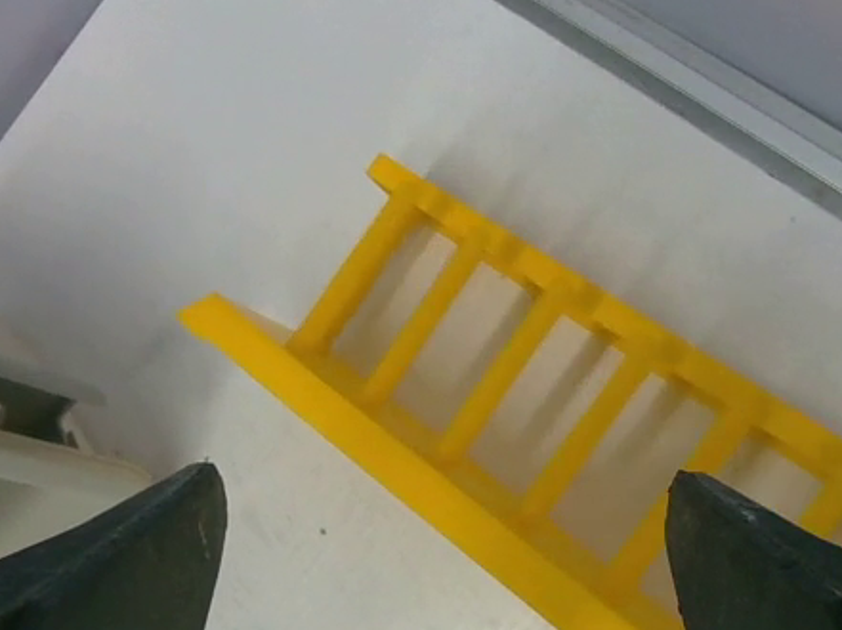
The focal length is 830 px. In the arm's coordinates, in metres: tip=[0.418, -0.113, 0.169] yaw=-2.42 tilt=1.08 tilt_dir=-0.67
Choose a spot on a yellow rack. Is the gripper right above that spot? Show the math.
Yellow rack: pixel (581, 590)
Going straight down, the gripper lands at: (593, 505)
Error right in the image ≈ 0.009 m
Error up in the image ≈ -0.025 m
Image right, in the arm's axes = (cos(yaw), sin(yaw)) = (cos(-2.42), sin(-2.42)) = (-0.751, -0.661)
Image up, in the arm's axes = (-sin(yaw), cos(yaw)) = (0.661, -0.751)
Move = error right × image right + error up × image up = 0.009 × (-0.751, -0.661) + (-0.025) × (0.661, -0.751) = (-0.023, 0.013) m
New position = tip + move = (0.418, -0.113) + (-0.023, 0.013) = (0.395, -0.100) m
Distance to move = √((-0.023)² + 0.013²) = 0.026 m
Lined up (within 0.02 m)? 0.026 ≥ 0.02, so no
